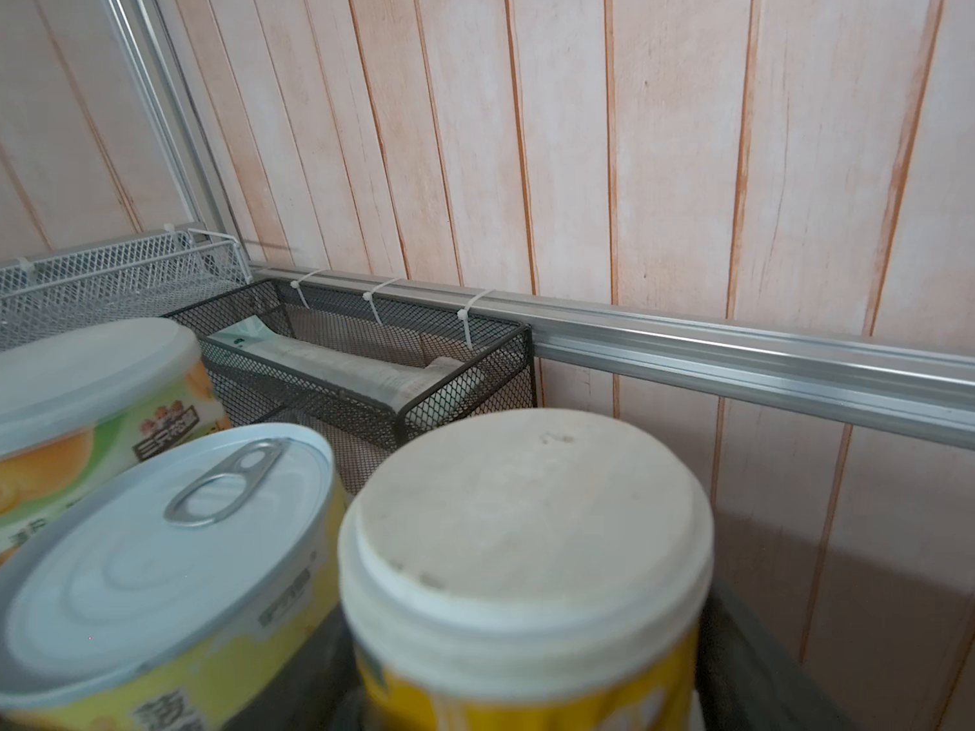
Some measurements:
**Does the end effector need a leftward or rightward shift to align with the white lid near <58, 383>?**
left

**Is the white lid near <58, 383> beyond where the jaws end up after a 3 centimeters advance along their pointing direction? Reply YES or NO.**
YES

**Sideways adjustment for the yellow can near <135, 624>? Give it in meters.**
left by 0.079 meters

